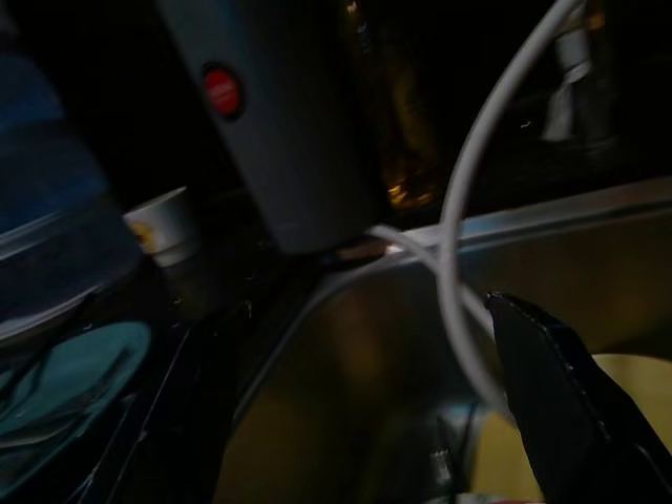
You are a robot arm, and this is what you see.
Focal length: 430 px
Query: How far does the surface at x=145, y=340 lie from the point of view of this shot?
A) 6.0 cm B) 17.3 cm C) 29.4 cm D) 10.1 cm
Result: C)
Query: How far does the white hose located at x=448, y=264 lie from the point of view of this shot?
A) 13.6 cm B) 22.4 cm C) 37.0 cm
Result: B)
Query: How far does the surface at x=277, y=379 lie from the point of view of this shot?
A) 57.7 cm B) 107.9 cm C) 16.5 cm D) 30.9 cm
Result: D)
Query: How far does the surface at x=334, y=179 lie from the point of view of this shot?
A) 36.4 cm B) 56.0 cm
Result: A)
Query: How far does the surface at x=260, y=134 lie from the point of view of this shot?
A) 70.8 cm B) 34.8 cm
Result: B)
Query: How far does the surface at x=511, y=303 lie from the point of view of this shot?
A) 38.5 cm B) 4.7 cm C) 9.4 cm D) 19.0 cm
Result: C)
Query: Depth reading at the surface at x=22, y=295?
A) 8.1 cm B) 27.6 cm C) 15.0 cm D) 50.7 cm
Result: D)
